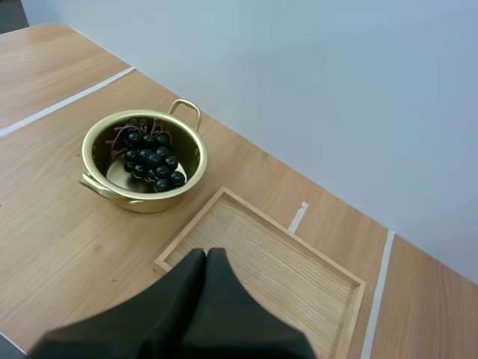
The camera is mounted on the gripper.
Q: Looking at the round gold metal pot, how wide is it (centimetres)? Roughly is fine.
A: approx. 16 cm
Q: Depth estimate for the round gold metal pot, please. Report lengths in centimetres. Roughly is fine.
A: approx. 34 cm
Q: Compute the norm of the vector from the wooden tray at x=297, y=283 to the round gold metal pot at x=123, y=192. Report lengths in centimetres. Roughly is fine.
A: approx. 27 cm
